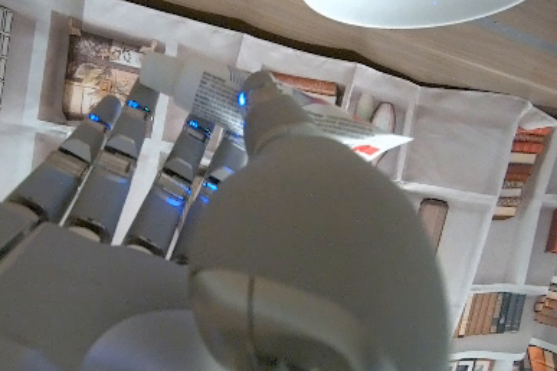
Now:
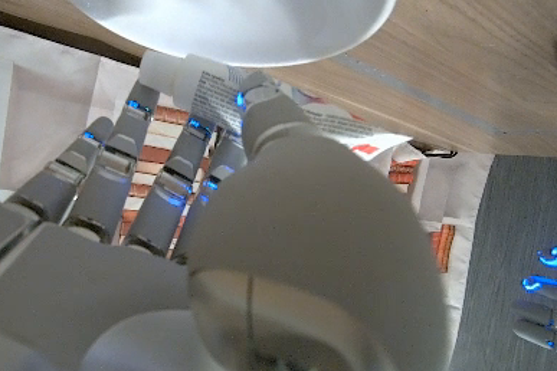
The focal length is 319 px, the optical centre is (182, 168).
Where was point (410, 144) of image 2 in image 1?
[542, 110]
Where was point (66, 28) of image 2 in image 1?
[219, 12]
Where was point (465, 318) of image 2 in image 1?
out of view
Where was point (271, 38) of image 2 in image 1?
[436, 5]
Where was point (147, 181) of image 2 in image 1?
hidden
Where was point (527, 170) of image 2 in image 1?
out of view
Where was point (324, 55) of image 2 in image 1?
[484, 14]
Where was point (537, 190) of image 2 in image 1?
out of view
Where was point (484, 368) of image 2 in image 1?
out of view
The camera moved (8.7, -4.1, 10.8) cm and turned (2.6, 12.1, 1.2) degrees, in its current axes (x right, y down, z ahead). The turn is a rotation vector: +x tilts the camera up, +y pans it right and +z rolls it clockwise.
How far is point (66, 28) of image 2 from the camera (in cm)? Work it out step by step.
Match in image 1: (219, 12)
Lens distortion: small, but non-square pixels can throw off triangulation
Depth ≈ 39.4 cm
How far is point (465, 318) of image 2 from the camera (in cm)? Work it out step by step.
Match in image 1: out of view, so can't triangulate
Depth ≈ 148.3 cm
